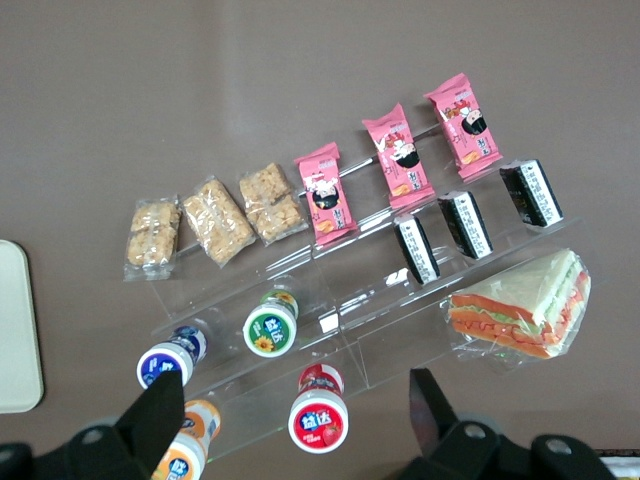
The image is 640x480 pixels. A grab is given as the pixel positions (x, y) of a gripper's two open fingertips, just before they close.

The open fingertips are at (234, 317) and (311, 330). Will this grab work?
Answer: Yes

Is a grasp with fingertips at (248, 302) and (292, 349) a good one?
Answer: Yes

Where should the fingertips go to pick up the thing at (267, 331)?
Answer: [[243, 309], [304, 337]]

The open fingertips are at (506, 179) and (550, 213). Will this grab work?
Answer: No

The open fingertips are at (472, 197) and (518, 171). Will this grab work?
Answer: No

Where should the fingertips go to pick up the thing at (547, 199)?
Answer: [[497, 205], [558, 186]]

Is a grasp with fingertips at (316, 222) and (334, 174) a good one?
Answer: No

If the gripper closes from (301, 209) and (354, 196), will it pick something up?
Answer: Yes

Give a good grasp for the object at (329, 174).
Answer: [[301, 207], [349, 190]]

